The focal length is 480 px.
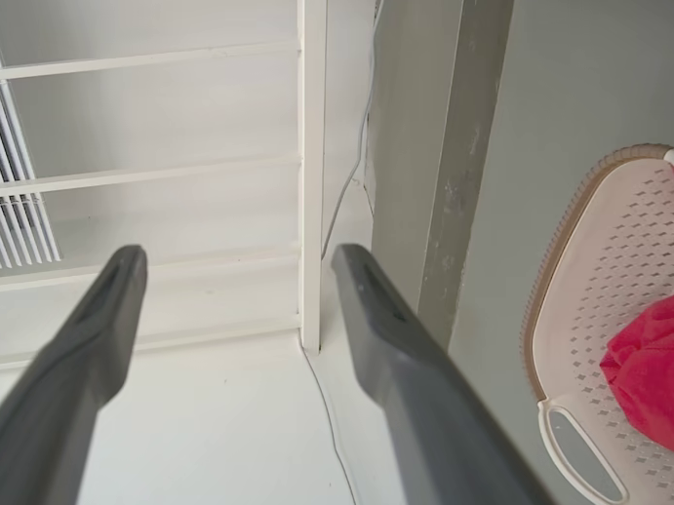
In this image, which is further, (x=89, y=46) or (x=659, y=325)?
(x=89, y=46)

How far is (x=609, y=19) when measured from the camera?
556 millimetres

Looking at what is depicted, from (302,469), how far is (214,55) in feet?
2.786

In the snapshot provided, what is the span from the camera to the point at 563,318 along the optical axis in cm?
53.4

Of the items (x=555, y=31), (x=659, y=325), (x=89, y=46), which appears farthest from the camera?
(x=89, y=46)

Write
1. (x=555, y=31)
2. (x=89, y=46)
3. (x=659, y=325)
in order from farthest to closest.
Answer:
(x=89, y=46) → (x=555, y=31) → (x=659, y=325)

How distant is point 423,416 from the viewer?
0.253ft

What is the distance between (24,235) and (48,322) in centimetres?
22.4

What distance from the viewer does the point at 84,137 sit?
3.108ft

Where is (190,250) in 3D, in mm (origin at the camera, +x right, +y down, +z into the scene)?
(-348, -3, 1116)

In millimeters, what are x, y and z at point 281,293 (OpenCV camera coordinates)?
(-129, 97, 1122)

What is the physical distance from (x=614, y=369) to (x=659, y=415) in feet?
0.249

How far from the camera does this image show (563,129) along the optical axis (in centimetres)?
64.9

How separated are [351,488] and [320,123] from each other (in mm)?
761

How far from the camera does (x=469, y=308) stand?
93.7 centimetres

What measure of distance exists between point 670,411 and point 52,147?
106.2cm

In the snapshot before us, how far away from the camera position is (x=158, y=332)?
1.004 meters

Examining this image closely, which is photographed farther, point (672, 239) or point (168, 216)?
point (168, 216)

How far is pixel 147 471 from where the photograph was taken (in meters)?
0.963

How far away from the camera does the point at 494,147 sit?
783mm

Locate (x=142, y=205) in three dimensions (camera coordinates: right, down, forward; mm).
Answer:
(-447, -108, 1052)

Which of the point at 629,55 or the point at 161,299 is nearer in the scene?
the point at 629,55

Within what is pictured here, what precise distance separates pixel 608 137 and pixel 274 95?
2.146 ft
